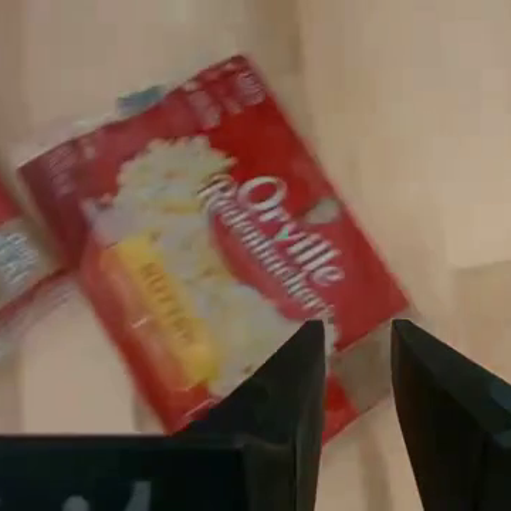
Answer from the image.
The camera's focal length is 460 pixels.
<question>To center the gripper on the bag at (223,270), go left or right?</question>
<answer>left</answer>
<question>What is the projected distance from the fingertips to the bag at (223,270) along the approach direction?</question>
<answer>around 6.8 cm</answer>
